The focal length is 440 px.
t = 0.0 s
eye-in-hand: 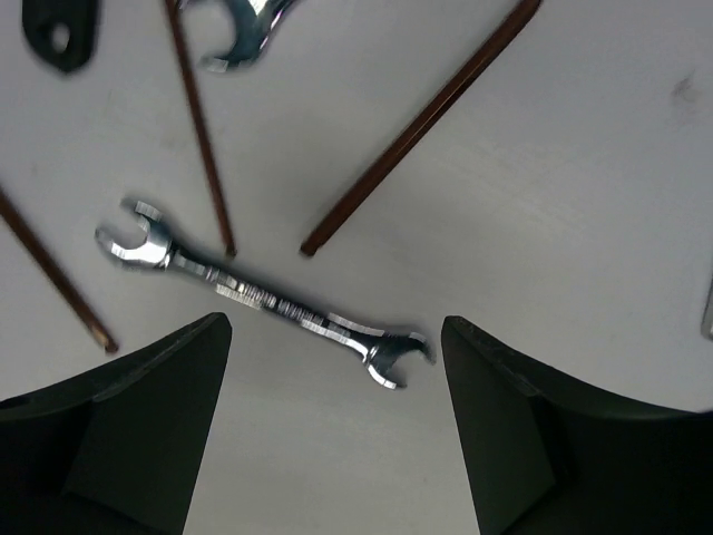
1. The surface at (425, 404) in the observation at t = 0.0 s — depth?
Around 265 millimeters
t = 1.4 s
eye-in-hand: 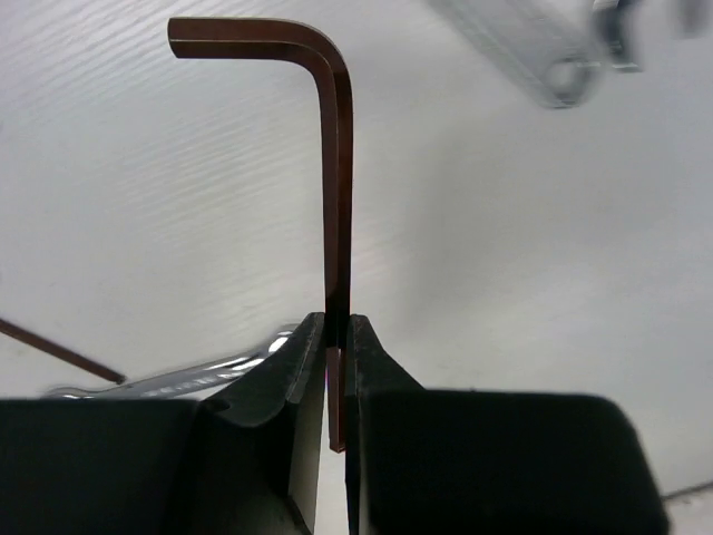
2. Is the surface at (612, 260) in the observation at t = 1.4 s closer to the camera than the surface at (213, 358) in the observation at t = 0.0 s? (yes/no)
No
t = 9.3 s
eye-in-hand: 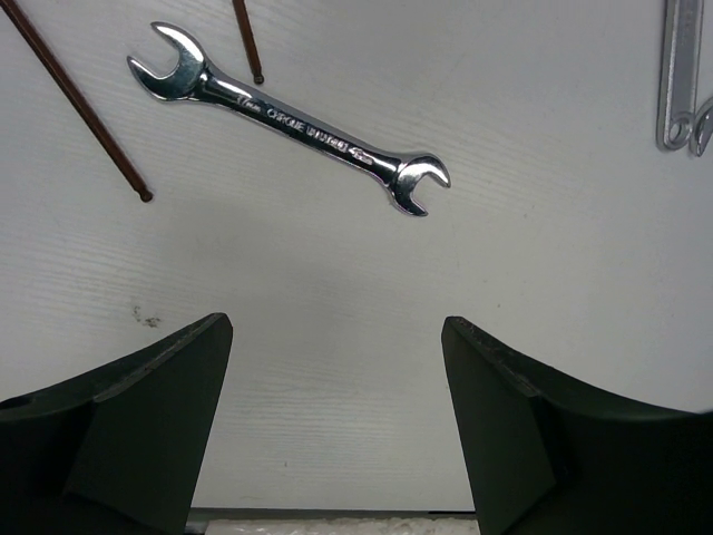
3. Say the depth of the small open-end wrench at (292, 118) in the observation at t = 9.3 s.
Around 230 millimeters
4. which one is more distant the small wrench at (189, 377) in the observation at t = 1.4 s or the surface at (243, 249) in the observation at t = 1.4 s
The small wrench at (189, 377) in the observation at t = 1.4 s
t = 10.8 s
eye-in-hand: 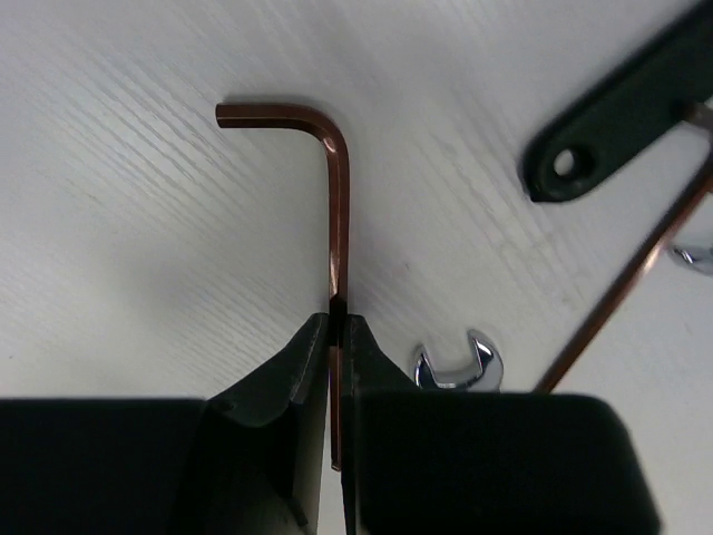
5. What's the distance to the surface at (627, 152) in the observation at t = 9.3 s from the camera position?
Around 303 millimeters
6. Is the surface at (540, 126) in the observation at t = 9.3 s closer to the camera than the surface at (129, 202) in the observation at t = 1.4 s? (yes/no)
No
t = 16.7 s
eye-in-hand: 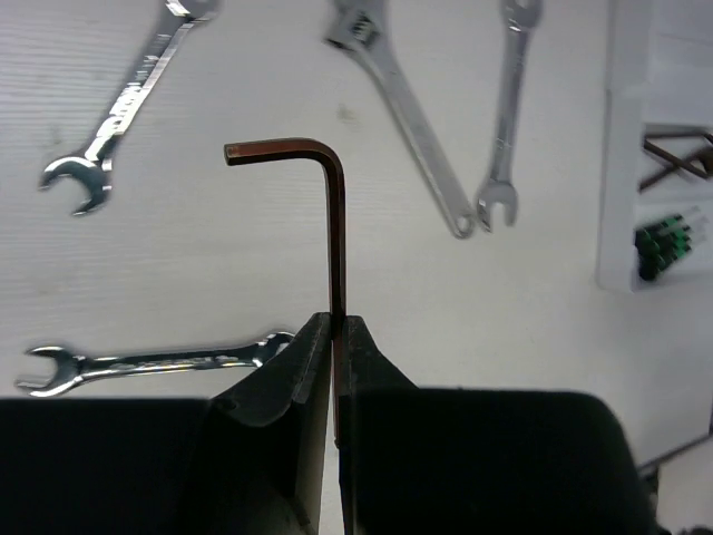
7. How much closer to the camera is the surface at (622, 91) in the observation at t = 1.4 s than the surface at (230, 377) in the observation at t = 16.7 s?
119 millimeters
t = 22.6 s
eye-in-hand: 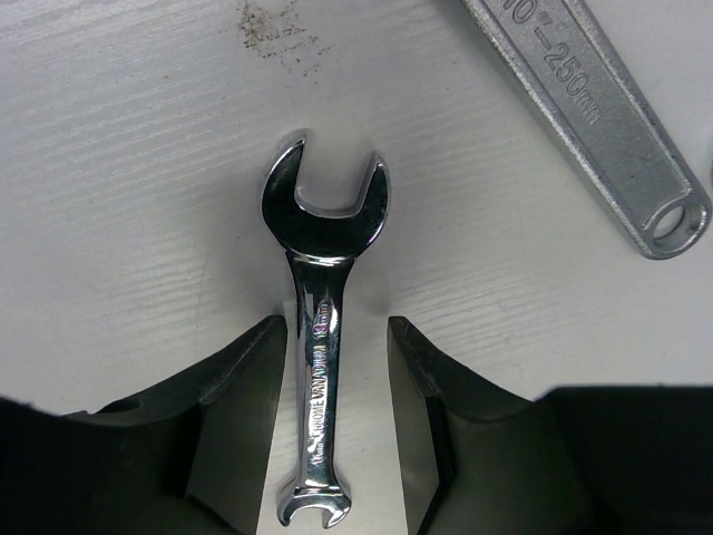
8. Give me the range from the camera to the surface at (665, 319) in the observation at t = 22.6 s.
Around 178 millimeters
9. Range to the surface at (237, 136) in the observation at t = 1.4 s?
Around 200 millimeters
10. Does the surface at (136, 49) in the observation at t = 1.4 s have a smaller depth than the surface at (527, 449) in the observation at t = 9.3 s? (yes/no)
No
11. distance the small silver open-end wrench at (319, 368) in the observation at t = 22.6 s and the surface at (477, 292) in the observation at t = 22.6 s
Around 62 millimeters
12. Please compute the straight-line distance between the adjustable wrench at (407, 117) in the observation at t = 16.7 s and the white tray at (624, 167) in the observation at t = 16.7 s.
Around 264 millimeters
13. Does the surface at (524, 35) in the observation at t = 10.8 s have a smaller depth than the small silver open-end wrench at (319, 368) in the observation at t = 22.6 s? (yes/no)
Yes
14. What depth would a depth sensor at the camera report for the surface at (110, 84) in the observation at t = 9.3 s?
Around 204 millimeters
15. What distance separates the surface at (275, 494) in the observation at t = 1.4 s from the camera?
Around 72 millimeters
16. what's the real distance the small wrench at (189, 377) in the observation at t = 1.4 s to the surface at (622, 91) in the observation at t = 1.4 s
Around 275 millimeters
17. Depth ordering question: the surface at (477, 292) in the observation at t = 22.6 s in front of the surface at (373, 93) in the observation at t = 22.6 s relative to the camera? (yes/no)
No
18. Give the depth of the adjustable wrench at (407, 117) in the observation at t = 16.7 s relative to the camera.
Around 347 millimeters
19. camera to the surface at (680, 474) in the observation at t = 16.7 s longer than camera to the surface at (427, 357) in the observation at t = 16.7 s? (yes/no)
Yes
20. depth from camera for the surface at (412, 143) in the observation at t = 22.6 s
Around 123 millimeters
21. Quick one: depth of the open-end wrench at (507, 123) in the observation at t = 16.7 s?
Around 400 millimeters
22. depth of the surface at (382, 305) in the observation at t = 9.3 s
Around 288 millimeters
